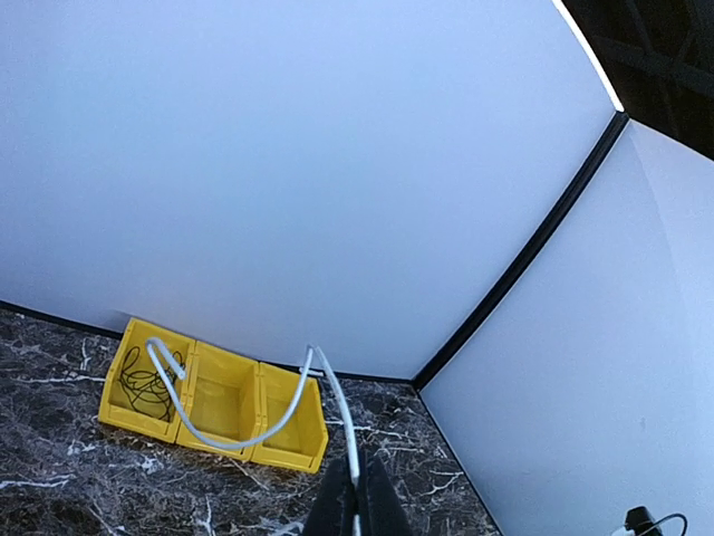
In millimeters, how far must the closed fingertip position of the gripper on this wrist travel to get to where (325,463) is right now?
628

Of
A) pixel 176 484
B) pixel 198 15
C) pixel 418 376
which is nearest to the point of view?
pixel 198 15

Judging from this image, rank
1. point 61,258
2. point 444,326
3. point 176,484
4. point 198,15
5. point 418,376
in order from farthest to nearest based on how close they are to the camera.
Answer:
point 418,376
point 444,326
point 61,258
point 176,484
point 198,15

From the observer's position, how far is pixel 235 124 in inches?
20.22

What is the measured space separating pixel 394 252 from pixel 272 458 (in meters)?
0.451

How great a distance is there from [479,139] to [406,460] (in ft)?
2.242

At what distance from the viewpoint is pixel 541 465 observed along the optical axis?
73.5cm

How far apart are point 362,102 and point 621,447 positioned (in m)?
0.845

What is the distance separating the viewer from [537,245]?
0.897 meters

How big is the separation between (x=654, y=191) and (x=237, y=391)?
1.000 metres

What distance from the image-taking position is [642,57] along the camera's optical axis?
1.703 m

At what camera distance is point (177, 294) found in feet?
2.103

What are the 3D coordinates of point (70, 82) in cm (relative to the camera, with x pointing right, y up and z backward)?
(-37.4, 25.3, -38.0)

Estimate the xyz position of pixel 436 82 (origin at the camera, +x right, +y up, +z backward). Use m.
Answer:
(0.150, 0.314, -0.579)

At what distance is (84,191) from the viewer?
1.554ft

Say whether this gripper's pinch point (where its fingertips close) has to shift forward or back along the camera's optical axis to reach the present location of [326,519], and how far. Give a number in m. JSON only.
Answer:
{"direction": "back", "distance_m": 0.028}

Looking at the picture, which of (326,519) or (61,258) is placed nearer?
(326,519)

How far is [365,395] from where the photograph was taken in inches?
34.62

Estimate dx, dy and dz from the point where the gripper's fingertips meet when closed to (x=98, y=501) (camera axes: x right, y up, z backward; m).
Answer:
(-0.325, -0.247, -0.267)

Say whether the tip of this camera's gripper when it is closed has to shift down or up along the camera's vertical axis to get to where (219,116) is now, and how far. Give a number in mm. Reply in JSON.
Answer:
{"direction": "up", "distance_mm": 272}

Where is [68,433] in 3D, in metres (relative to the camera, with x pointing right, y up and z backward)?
(-0.394, -0.232, -0.407)

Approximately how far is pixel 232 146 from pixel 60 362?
1.455 ft

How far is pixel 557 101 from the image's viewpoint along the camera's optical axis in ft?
2.252

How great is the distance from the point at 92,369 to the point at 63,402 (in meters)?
0.088

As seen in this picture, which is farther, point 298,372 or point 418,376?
point 418,376

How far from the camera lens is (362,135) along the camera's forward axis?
1.956 feet

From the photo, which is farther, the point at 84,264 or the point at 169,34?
the point at 84,264
